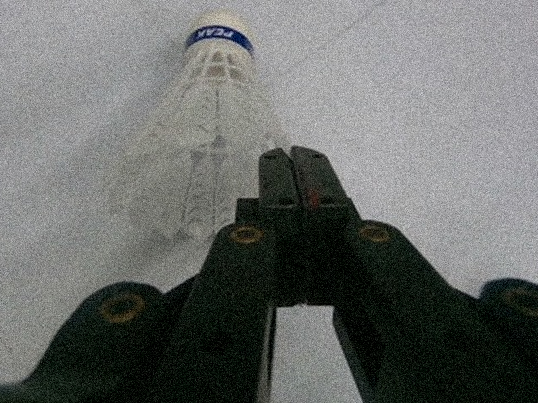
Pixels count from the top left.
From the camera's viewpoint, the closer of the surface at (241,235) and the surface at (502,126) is the surface at (241,235).
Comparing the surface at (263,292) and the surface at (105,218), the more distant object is the surface at (105,218).
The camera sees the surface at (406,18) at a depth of nineteen centimetres.
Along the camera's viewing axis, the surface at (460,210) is eighteen centimetres out.
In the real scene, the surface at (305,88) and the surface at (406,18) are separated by seven centimetres, point to point.
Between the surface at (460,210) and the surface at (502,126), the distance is five centimetres.
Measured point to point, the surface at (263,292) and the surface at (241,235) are two centimetres apart.
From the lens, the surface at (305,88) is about seventeen centimetres away.
